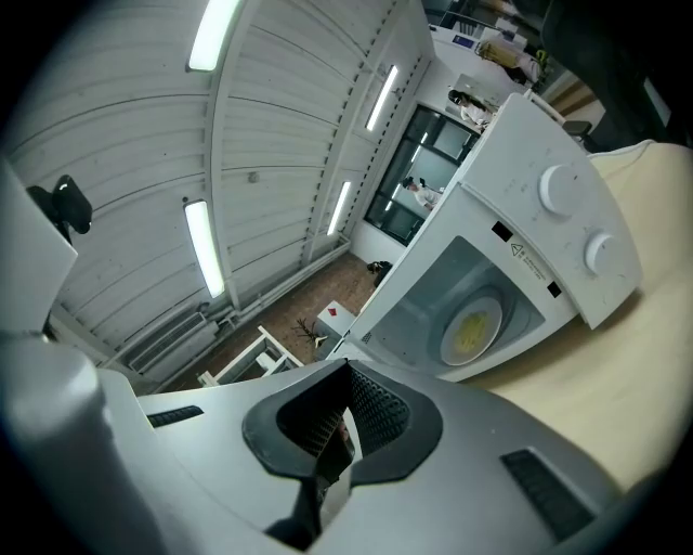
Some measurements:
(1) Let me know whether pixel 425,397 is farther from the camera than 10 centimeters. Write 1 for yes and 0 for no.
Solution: 0
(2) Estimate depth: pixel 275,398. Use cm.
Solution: 5.7 centimeters
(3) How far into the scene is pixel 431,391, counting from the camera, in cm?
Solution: 6.2 centimeters
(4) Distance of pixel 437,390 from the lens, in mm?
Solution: 62 millimeters
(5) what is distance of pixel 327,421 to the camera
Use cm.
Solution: 8.0 centimeters
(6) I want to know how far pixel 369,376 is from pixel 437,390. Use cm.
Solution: 3.6 centimeters
